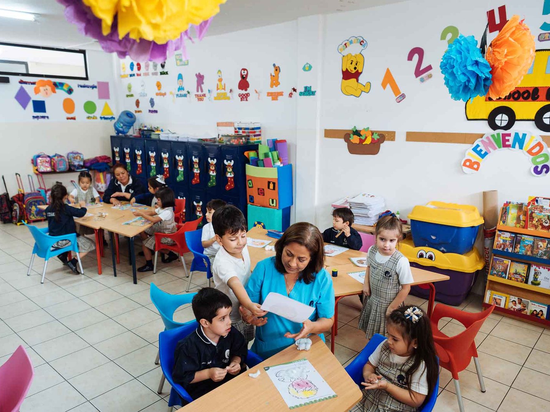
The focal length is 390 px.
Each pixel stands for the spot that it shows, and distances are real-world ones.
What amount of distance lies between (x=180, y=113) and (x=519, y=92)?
17.9 ft

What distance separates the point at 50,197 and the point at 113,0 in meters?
4.81

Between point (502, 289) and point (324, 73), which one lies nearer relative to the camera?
point (502, 289)

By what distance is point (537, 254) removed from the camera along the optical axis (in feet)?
12.0

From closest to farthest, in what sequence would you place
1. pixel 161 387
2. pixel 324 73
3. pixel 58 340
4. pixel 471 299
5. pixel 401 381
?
pixel 401 381, pixel 161 387, pixel 58 340, pixel 471 299, pixel 324 73

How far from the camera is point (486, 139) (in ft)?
13.4

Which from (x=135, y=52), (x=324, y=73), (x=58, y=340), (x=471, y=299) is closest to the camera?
(x=135, y=52)

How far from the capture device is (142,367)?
3153mm

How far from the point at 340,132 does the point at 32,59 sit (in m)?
6.11

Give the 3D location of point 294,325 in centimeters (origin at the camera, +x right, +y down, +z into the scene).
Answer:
(10, 65, 214)

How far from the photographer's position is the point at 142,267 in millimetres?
5125

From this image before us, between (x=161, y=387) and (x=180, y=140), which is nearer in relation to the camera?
(x=161, y=387)

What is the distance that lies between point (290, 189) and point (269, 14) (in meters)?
2.37

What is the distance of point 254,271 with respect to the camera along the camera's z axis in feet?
6.99

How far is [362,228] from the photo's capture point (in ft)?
15.2

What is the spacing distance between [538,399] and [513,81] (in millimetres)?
2344

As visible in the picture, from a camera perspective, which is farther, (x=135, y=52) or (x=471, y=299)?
(x=471, y=299)

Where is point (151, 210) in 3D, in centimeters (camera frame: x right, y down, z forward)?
(-168, 5, 535)

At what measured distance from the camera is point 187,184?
6.70m

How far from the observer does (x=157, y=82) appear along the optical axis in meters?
7.53

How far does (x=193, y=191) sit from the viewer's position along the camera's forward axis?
262 inches

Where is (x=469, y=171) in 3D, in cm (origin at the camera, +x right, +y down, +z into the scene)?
(213, -37, 423)

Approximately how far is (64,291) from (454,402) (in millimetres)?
4142
